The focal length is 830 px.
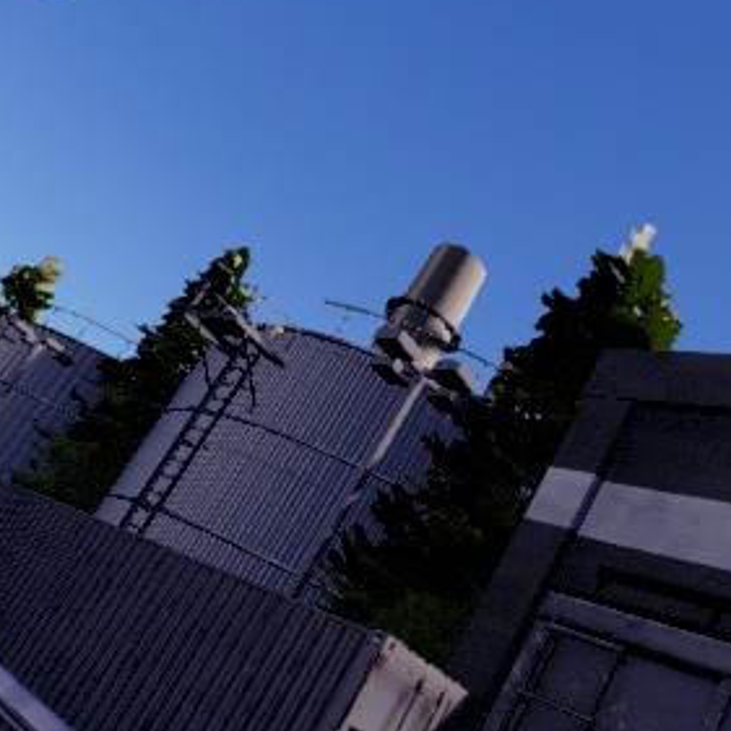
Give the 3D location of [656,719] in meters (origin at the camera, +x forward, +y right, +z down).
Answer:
(4.98, 1.90, 2.30)

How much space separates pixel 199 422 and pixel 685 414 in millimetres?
14670

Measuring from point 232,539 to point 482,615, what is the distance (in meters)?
9.55

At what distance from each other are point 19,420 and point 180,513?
58.9ft

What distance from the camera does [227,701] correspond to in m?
8.16

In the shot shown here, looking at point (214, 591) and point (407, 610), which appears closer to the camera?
point (214, 591)

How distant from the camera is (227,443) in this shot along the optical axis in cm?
2252

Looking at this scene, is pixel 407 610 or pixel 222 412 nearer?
pixel 407 610

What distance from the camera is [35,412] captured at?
121 ft

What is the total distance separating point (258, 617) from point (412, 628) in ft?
22.8

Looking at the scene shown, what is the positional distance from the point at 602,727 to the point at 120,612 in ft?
23.2

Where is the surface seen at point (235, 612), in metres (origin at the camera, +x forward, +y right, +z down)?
(8.96, -1.42, 2.76)

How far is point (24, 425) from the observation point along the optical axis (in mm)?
36537

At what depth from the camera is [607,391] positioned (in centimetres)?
1387

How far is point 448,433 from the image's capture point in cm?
2116

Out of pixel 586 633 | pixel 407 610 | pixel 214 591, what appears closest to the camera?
pixel 586 633

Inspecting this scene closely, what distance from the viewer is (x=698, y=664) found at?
16.4ft

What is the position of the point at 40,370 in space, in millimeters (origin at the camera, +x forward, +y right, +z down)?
(37863, -13974, 599)

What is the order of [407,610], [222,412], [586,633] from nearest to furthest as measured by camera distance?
[586,633] < [407,610] < [222,412]

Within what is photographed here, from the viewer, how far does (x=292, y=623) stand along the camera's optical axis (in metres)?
8.31

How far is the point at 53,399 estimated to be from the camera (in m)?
37.0

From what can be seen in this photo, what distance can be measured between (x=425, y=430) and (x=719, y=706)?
16438 mm
